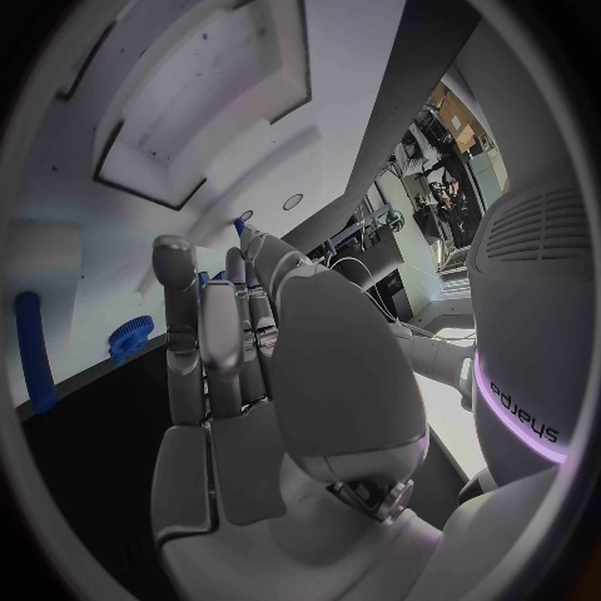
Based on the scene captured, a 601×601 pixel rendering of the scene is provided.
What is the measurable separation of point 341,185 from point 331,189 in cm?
2.2

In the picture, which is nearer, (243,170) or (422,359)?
(243,170)

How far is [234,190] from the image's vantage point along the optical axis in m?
0.093

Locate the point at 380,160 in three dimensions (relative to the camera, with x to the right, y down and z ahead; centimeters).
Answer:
(12.2, -16.2, 19.5)

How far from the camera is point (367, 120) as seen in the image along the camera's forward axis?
10.0cm

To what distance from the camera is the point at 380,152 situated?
16.9cm

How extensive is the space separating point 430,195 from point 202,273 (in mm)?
3357

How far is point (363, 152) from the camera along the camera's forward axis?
0.493 feet

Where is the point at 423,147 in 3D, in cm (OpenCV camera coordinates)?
(161.4, -154.8, 141.9)

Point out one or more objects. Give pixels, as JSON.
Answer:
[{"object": "gear", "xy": [130, 336]}, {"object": "blue rod", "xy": [35, 352]}]

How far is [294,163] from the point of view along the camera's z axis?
0.102 meters

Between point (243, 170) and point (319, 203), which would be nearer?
point (243, 170)

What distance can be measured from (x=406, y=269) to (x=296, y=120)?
12.359 ft

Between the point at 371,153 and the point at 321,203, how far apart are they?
0.087 meters

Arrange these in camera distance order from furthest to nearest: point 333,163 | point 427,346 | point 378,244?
point 378,244
point 427,346
point 333,163

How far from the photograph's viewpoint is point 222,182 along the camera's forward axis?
8.2 cm

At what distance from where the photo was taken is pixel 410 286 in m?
3.087

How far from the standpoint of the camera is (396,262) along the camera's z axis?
1423mm
